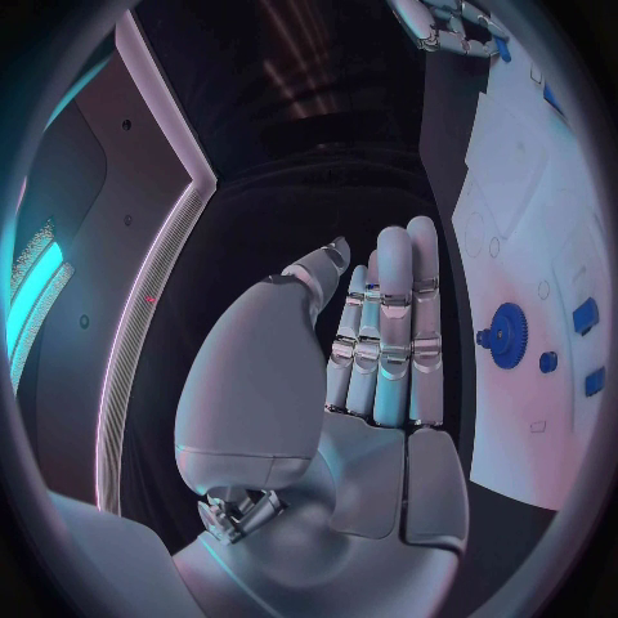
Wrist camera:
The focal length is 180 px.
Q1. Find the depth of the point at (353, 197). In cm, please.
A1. roughly 67.1 centimeters

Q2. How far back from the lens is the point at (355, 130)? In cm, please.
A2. roughly 77.8 centimeters

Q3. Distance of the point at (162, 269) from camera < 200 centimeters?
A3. yep

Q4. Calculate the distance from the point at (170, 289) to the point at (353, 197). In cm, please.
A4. roughly 119.4 centimeters

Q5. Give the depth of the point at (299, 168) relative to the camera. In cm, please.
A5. roughly 87.3 centimeters

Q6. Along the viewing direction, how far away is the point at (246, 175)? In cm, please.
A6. roughly 106.4 centimeters

